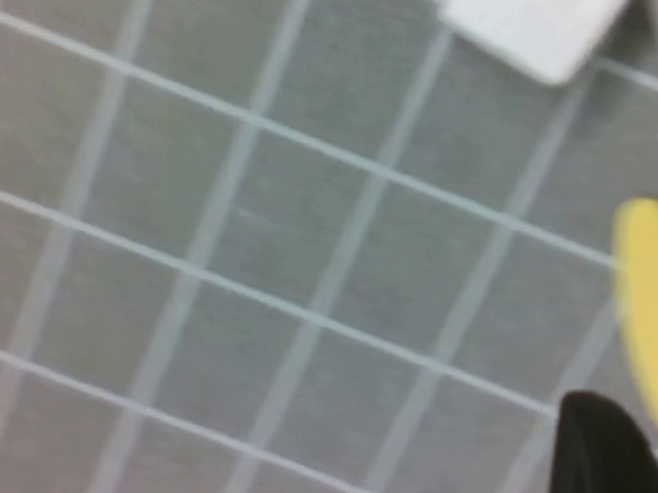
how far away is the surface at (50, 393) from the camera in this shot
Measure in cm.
25.4 centimeters
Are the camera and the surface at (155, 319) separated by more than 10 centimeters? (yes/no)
yes
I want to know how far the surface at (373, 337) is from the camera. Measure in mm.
243 millimeters
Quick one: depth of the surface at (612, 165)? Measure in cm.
22.4 centimeters
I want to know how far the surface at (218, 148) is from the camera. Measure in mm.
229 millimeters
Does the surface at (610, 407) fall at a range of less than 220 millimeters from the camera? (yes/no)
yes
